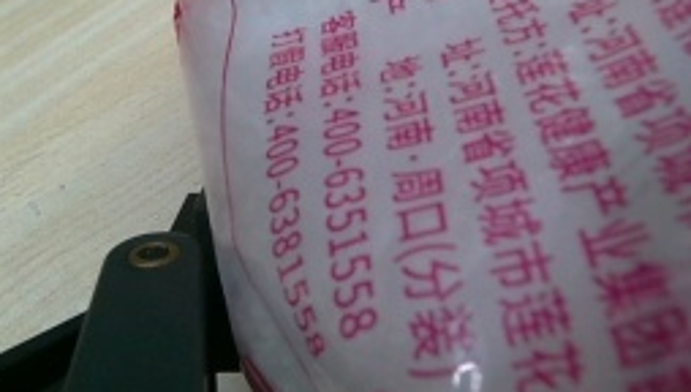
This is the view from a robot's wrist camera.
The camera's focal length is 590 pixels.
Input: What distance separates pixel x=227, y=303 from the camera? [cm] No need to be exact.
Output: ~8 centimetres
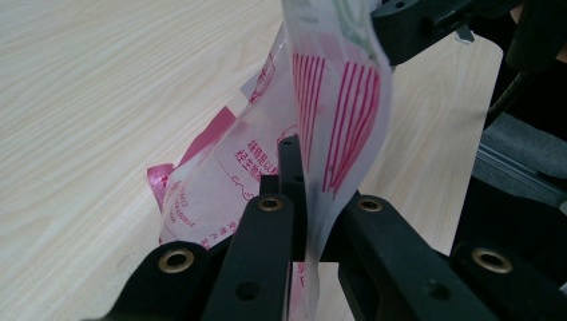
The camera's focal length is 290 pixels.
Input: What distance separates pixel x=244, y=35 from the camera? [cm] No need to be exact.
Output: ~34 centimetres
